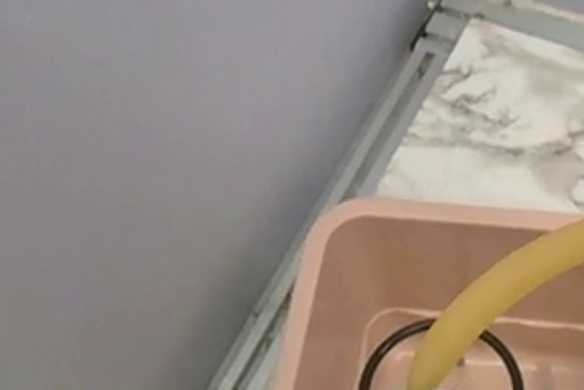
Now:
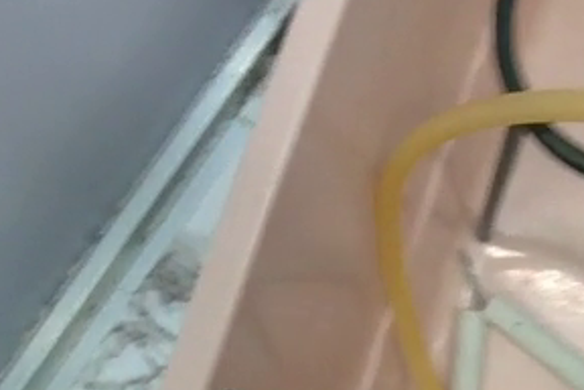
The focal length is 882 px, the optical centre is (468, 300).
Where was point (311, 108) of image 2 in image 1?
out of view
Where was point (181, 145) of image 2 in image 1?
out of view
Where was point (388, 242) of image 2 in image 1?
out of view
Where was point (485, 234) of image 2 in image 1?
out of view
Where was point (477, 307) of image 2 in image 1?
out of view
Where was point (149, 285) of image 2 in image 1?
out of view
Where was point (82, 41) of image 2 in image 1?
out of view
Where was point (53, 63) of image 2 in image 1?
out of view
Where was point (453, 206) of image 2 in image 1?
out of view
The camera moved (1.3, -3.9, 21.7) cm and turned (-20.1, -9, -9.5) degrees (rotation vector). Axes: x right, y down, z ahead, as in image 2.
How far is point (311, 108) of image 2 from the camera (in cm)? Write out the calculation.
Match in image 1: out of view, so can't triangulate
Depth by eye ≈ 19.9 cm
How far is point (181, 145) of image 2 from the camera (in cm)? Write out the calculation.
Match in image 1: out of view, so can't triangulate
Depth by eye ≈ 38.2 cm
